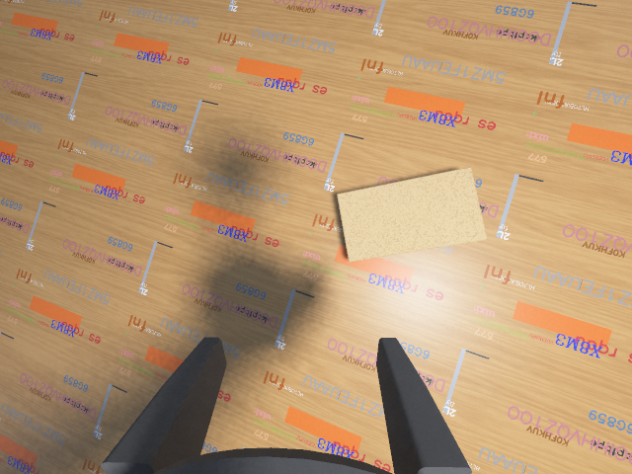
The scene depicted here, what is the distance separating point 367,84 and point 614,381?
341 mm

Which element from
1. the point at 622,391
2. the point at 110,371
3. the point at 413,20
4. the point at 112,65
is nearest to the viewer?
the point at 622,391

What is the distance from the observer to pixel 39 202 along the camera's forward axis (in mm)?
342

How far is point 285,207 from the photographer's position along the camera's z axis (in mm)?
289

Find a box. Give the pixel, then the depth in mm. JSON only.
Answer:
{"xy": [412, 215], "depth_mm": 243}

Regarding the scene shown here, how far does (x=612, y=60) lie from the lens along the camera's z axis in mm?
247

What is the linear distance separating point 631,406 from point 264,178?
0.378 m

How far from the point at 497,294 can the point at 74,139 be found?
494 mm

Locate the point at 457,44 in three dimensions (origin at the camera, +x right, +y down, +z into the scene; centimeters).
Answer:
(13.7, -18.6, 27.0)

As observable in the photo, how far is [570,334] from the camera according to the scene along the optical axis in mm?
240

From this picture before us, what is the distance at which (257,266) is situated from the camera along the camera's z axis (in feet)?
0.952

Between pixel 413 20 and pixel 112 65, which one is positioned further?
pixel 112 65

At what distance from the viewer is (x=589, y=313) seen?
9.39 inches

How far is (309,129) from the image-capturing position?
29.0 cm

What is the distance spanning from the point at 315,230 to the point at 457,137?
0.162 m

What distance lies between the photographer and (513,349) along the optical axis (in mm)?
246

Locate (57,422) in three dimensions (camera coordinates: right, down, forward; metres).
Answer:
(-0.294, 0.211, 0.318)

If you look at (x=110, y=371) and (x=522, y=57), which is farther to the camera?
(x=110, y=371)
